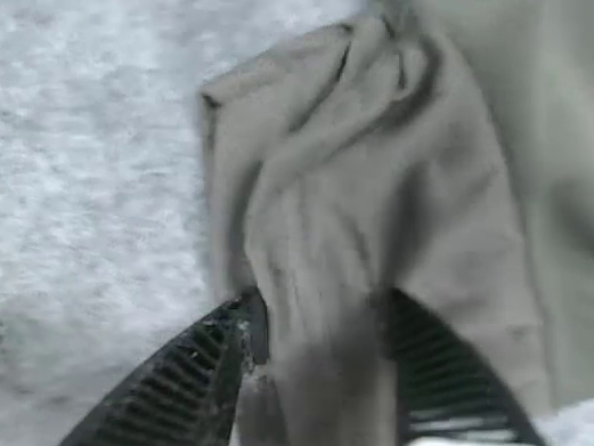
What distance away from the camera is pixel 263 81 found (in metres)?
0.110

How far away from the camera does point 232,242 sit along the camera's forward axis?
12.0cm

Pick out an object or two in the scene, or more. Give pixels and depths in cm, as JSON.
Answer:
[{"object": "olive shirt", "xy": [393, 186], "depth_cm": 12.4}]

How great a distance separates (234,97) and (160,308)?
0.057 meters

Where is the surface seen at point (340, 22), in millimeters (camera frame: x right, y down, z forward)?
(9, -43, 112)

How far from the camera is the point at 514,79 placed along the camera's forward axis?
0.387ft

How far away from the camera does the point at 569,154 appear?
0.127 m

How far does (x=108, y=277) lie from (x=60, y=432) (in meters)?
0.050

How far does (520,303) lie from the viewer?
143 mm

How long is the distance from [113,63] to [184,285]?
5.5 centimetres

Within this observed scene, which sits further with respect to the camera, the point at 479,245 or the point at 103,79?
the point at 479,245

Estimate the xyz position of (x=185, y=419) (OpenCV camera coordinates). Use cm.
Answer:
(-1.9, 3.4, 9.0)

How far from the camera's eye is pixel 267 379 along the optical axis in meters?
0.134

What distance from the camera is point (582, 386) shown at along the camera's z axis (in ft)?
0.524

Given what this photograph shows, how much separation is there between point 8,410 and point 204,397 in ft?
0.228

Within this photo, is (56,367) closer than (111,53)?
No

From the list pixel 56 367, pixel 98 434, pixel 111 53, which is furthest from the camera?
pixel 56 367

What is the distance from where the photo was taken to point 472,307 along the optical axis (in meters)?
0.139
